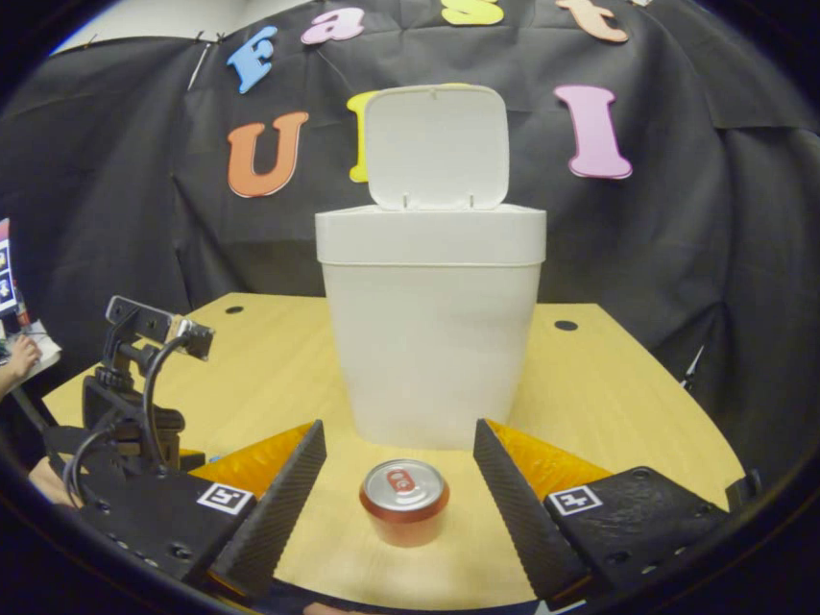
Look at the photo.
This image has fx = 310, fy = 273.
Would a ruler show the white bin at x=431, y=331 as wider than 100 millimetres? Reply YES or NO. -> YES.
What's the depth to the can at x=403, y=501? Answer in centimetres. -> About 15.5 centimetres.
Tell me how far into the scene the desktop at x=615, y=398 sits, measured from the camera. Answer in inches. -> About 14.1 inches.
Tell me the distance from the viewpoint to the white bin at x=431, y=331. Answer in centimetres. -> About 25.7 centimetres.
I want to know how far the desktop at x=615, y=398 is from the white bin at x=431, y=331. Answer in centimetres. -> About 34.1 centimetres.
